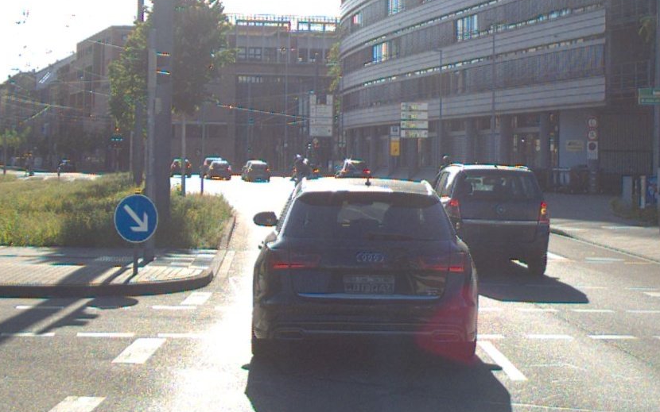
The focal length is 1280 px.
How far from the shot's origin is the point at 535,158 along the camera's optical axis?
245 feet

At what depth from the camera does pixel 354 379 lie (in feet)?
31.9

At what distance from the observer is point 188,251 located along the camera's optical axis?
77.4ft

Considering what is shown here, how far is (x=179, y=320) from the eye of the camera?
13898 mm

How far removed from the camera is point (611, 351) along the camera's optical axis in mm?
11549

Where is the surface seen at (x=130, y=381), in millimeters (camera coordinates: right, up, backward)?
(-1419, -1196, -9427)

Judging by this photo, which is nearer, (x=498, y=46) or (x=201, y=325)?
(x=201, y=325)

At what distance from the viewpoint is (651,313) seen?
15.4m

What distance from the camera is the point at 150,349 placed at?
11227mm

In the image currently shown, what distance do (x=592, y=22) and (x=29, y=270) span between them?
4953 centimetres

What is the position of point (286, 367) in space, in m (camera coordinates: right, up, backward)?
(-0.34, -1.21, -10.29)

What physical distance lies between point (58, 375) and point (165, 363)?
1.06m

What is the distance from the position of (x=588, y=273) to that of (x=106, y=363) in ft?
44.1

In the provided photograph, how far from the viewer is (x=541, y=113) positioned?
2779 inches

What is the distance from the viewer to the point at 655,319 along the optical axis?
14763 mm

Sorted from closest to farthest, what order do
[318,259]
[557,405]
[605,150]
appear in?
[557,405] < [318,259] < [605,150]

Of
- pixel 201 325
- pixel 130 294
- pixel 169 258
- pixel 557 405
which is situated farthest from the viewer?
pixel 169 258

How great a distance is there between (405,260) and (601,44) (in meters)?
56.2

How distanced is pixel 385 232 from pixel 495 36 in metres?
56.1

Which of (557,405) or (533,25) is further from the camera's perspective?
(533,25)

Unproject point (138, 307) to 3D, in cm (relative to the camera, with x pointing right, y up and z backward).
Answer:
(-220, -112, -1518)

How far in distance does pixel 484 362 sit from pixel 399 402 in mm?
1544

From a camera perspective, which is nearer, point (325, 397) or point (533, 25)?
point (325, 397)
